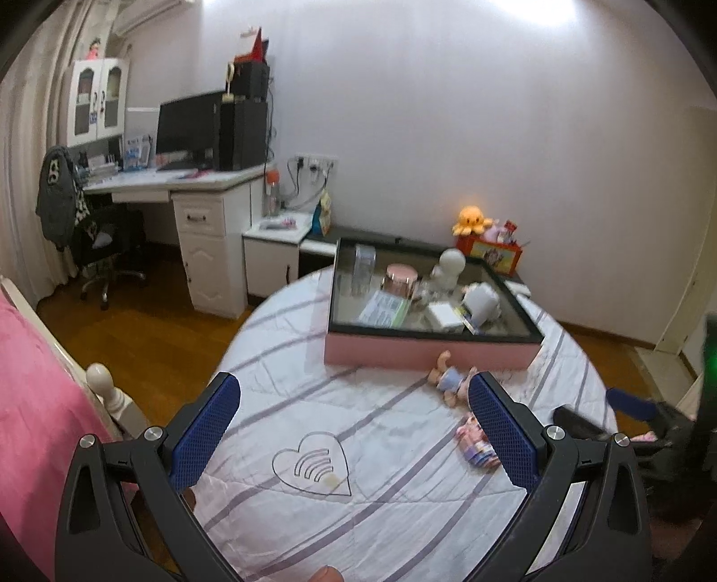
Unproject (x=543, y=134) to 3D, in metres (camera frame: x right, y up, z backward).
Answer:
(1.059, 0.888, -1.059)

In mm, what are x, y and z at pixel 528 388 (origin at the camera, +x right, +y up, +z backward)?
(229, -123, -291)

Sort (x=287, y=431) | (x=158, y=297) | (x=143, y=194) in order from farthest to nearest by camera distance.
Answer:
(x=158, y=297) > (x=143, y=194) > (x=287, y=431)

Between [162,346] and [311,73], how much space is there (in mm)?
1601

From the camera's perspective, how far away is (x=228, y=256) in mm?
1186

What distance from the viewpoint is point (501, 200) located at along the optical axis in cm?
131.9

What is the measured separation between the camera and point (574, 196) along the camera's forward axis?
3.897ft

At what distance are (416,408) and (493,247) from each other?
1237 mm

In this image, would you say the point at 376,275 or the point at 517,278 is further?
the point at 517,278

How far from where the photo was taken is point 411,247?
475 millimetres

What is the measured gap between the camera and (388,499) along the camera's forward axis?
17.7 centimetres

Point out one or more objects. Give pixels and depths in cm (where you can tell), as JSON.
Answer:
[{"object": "white toy", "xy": [482, 301], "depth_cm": 37.0}, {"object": "clear tub", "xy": [364, 260]}, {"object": "pink tray", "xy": [430, 352], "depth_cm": 29.5}, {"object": "pink jar", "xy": [400, 278], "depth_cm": 37.6}, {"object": "white box", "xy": [444, 316], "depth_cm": 36.1}, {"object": "striped sheet", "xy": [341, 430], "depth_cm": 23.1}]

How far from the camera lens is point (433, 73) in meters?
1.026

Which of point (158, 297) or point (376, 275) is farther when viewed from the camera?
point (158, 297)

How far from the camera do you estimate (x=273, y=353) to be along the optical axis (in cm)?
30.0

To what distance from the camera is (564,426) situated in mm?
119

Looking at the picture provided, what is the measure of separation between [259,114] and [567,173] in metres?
1.737

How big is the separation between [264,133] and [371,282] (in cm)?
125.2
